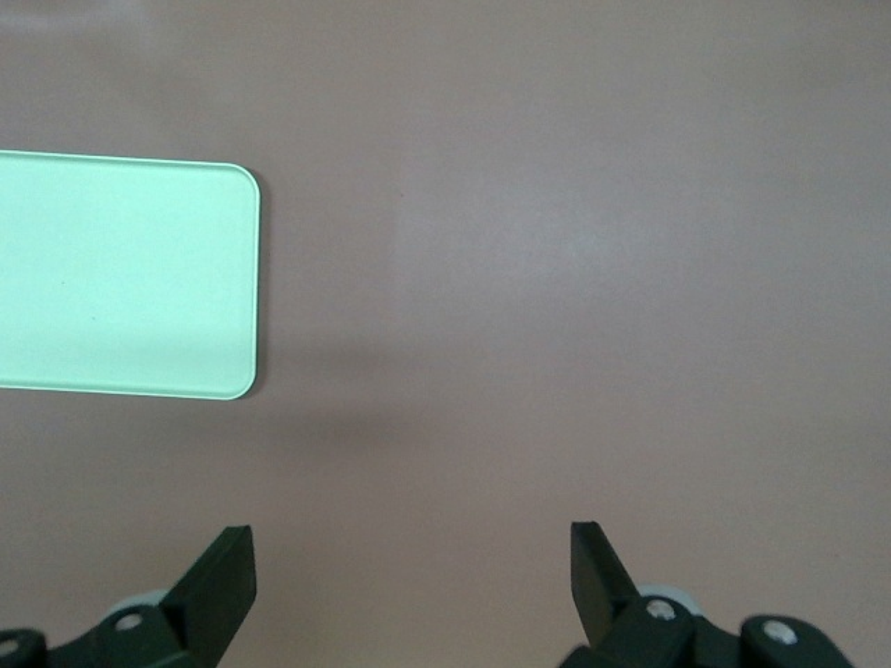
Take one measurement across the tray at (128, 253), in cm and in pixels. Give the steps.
Physical size: about 26.7 cm
Opposite edges: (120, 392), (133, 159)
Size in pixels = sqrt((133 - 120)^2 + (392 - 159)^2) = 233 px
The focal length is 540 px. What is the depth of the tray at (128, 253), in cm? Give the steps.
Distance from the camera = focal length * physical size / size in pixels = 540 * 26.7 / 233 = 61.9 cm
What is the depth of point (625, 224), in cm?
60.8
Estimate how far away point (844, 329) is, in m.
0.617
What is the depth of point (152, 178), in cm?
60.1
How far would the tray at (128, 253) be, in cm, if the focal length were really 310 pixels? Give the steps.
Distance from the camera = focal length * physical size / size in pixels = 310 * 26.7 / 233 = 35.5 cm
